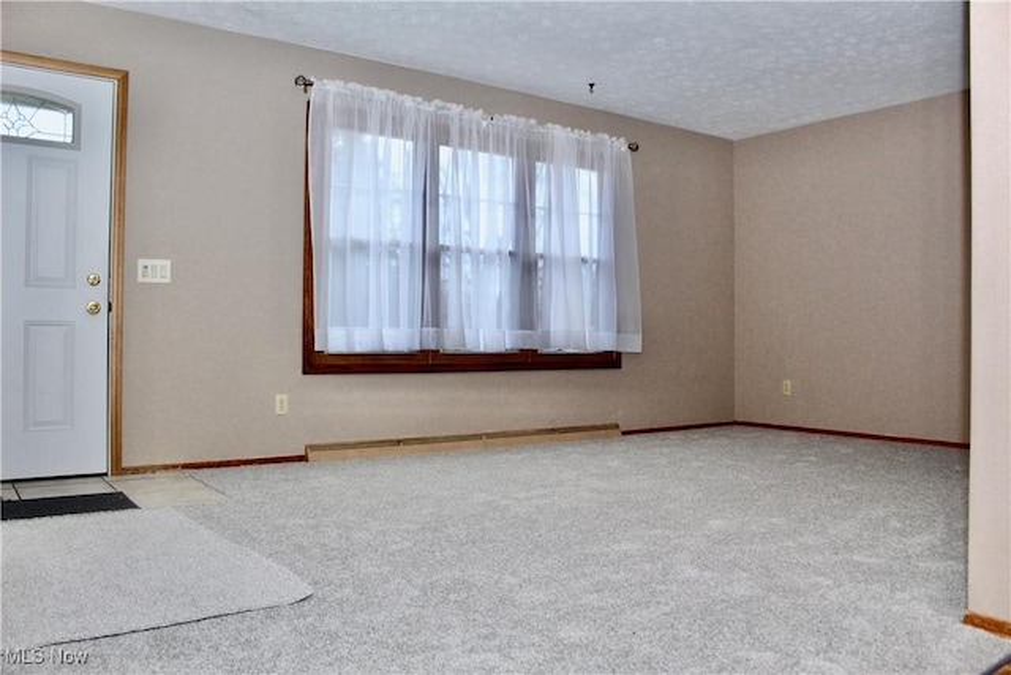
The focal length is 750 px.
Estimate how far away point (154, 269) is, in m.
3.865
